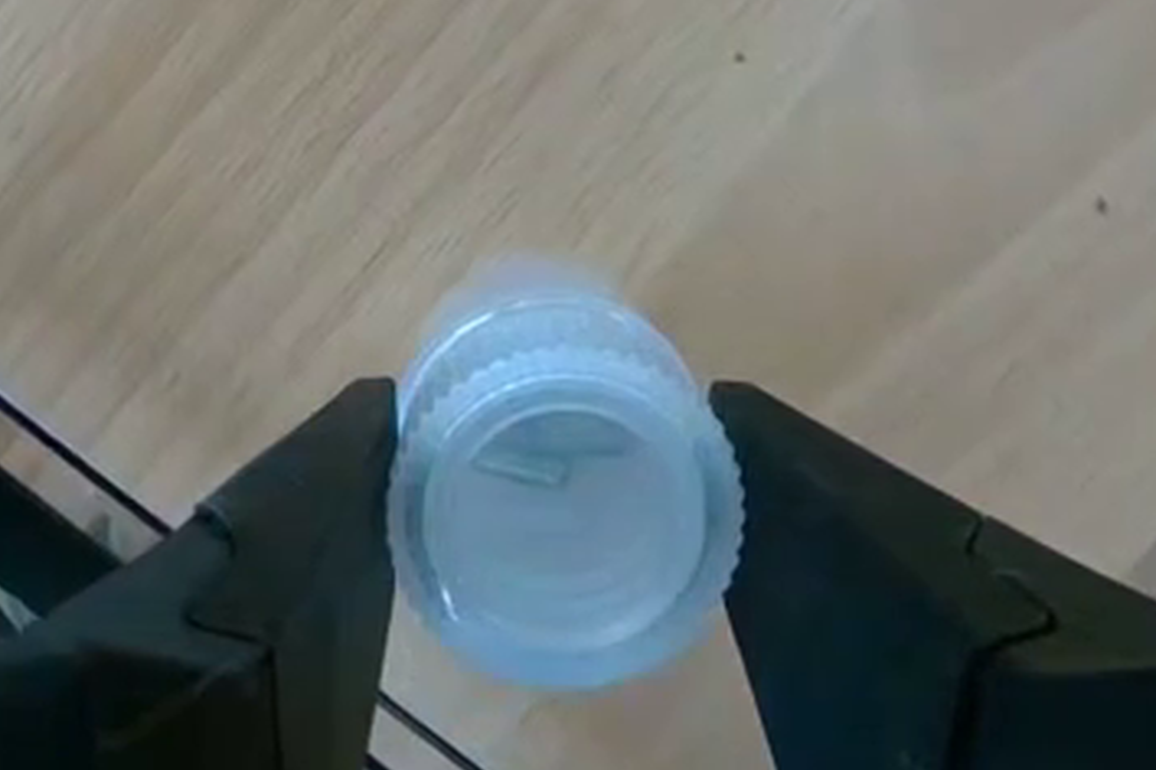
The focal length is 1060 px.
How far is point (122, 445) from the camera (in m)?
0.15
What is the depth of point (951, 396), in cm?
14.8
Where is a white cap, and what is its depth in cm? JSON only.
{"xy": [566, 500], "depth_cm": 9.1}
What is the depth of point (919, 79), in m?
0.15
